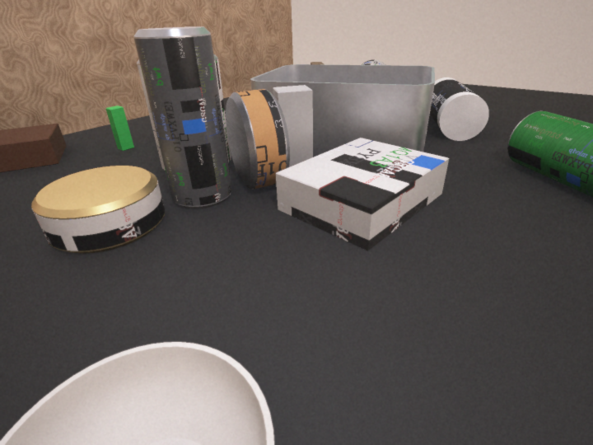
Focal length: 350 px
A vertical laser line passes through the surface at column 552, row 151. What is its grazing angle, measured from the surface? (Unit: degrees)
Around 11°
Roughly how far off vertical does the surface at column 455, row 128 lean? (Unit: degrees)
Around 0°
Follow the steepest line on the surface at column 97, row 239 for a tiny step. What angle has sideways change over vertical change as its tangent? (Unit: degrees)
Around 0°
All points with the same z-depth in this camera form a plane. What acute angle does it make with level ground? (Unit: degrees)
Around 59°
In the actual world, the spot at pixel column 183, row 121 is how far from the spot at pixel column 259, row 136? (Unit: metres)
Around 0.058 metres
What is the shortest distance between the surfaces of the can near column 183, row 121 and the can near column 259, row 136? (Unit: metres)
Around 0.012 metres
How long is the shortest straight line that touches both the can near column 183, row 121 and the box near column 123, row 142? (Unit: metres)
Around 0.160 metres
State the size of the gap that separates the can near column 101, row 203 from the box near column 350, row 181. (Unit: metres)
Around 0.092 metres
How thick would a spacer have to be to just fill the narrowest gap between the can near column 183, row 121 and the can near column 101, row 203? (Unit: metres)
Around 0.009 metres
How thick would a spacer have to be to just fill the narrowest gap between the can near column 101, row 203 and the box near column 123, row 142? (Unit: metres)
Around 0.148 metres
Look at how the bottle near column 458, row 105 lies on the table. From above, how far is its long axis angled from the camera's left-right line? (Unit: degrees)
Around 81°
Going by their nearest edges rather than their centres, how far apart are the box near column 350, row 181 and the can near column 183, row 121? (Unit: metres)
Around 0.049 metres
